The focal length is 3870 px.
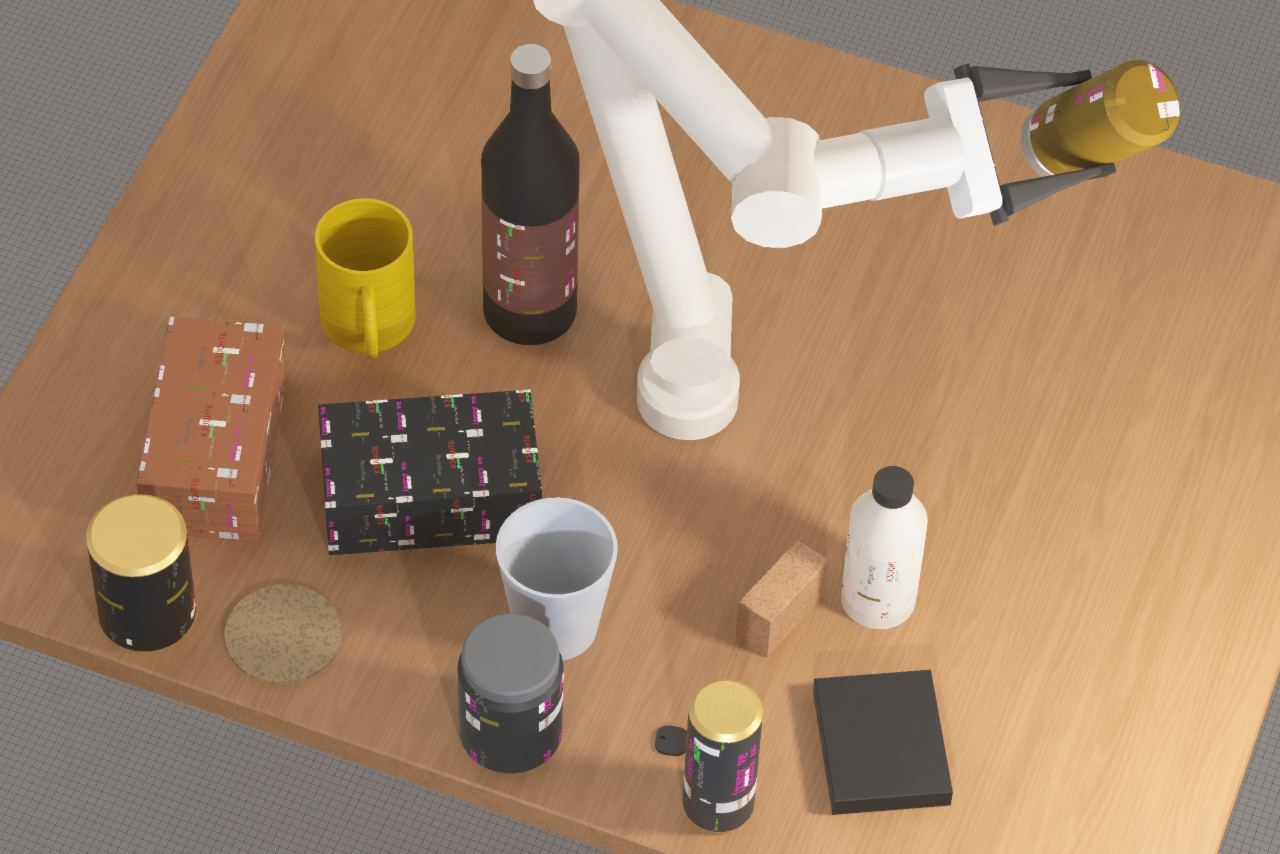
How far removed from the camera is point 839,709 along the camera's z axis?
2.886 metres

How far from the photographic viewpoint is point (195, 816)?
370.3cm

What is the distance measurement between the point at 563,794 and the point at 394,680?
0.162 metres

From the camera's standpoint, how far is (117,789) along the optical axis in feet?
12.199

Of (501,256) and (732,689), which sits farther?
(501,256)

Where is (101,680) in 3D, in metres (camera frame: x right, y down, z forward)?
(-0.528, 0.249, 3.791)

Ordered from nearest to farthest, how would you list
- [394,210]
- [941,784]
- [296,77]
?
[941,784]
[394,210]
[296,77]

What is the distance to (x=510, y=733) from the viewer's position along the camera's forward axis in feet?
9.244

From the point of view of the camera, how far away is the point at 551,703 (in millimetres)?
2812

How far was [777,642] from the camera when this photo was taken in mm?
2936

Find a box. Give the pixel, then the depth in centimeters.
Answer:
(782, 598), 290.9 centimeters

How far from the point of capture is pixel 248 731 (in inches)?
148.06

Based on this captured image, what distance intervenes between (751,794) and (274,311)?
1.978 feet

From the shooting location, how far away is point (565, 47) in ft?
10.822

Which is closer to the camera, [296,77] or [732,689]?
[732,689]

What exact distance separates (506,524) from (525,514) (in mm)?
20

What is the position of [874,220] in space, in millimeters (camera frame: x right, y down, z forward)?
(194, -171, 3193)

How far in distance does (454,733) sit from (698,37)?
28.62 inches
